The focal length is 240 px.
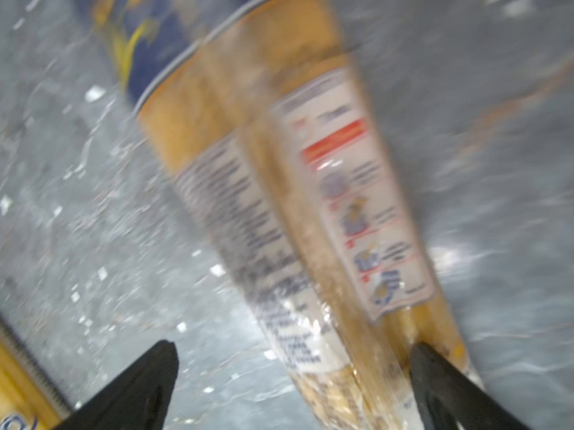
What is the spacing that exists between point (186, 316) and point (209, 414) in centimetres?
7.7

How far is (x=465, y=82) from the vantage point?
85 millimetres

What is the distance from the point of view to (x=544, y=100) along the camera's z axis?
0.081 metres

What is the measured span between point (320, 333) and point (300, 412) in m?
0.100

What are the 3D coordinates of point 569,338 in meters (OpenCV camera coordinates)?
(0.118, 0.048, 0.098)

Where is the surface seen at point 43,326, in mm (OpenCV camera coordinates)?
(-191, 82, 194)

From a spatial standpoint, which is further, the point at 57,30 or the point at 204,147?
the point at 57,30

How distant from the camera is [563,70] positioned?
77 millimetres

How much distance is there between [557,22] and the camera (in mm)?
75

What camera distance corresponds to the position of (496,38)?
80 mm

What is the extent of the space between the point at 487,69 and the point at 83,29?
174mm

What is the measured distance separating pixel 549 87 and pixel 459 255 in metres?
0.062

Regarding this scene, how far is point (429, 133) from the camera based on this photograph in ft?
0.301

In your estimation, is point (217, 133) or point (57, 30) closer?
point (217, 133)

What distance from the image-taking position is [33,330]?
0.200 meters

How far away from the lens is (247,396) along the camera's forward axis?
0.517ft

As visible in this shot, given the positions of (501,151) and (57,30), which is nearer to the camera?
(501,151)

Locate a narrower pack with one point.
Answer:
[299, 208]
